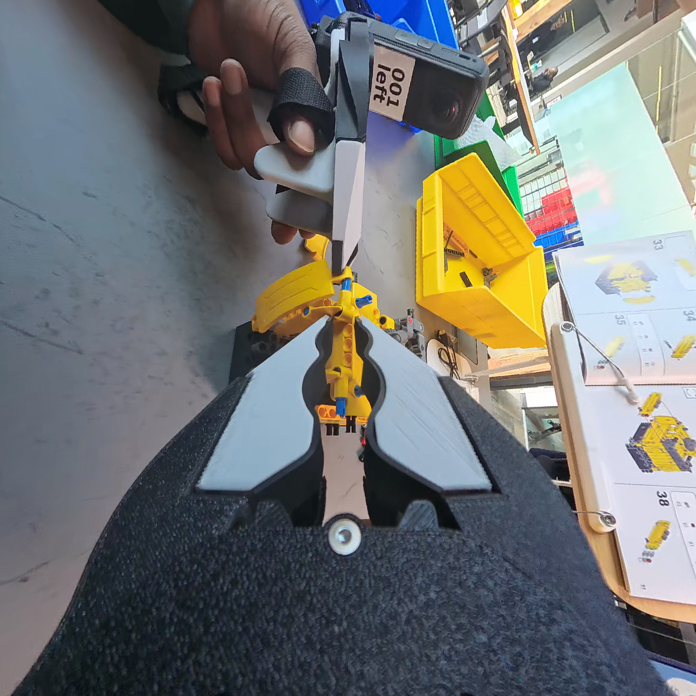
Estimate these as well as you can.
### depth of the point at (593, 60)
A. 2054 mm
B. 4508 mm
B

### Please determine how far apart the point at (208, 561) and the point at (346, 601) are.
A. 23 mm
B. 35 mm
A

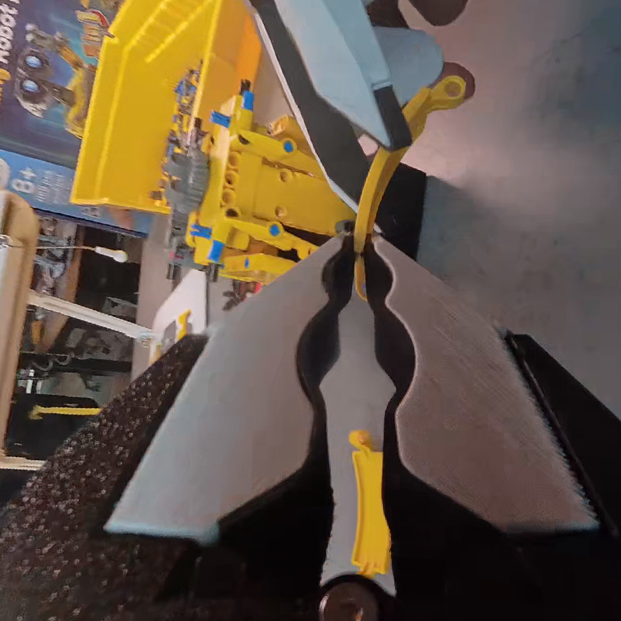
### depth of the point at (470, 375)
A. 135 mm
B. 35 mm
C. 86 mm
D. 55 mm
C

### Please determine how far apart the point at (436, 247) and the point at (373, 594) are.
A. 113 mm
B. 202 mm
B

